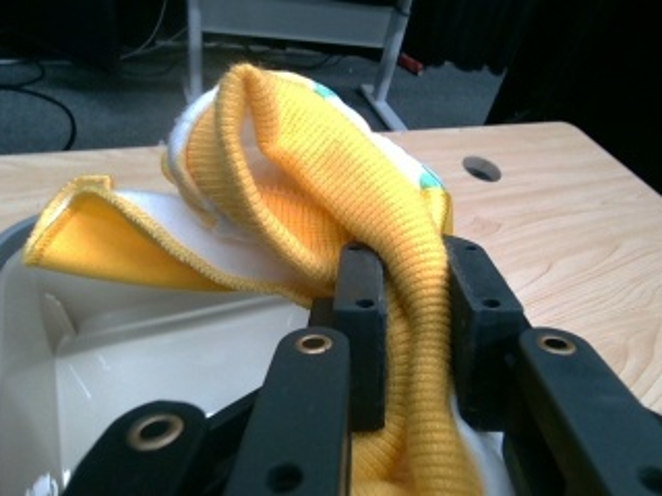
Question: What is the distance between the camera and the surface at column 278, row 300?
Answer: about 33.5 cm

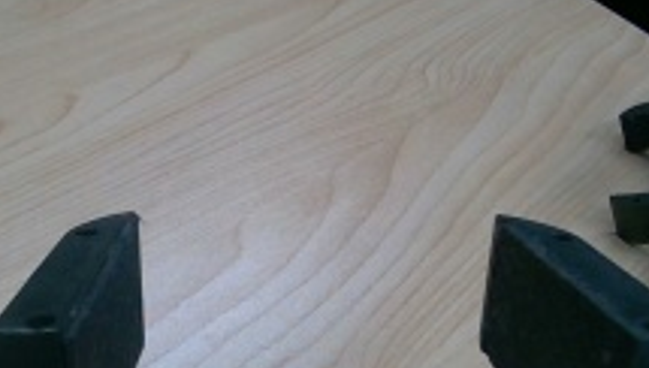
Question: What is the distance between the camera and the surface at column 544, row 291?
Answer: about 8.8 cm

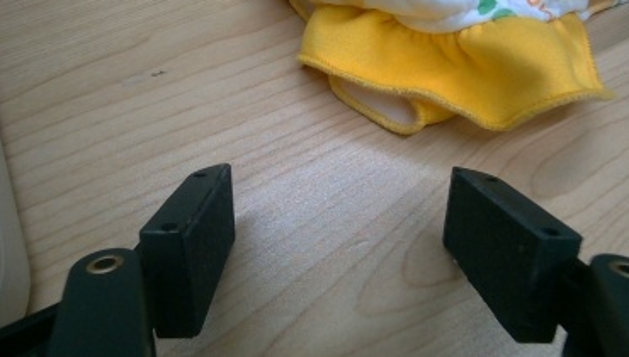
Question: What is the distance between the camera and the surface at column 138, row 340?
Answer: about 4.7 cm

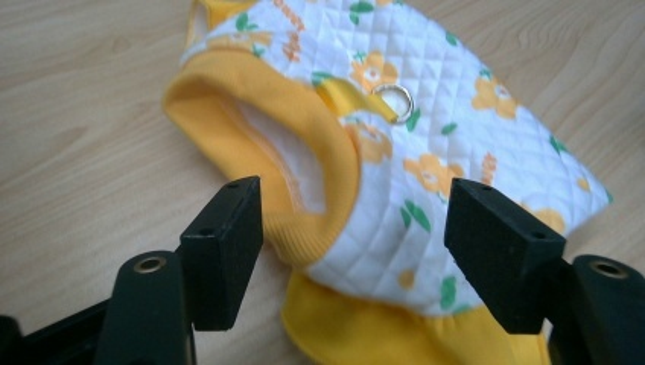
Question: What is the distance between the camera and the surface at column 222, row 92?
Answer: about 14.8 cm

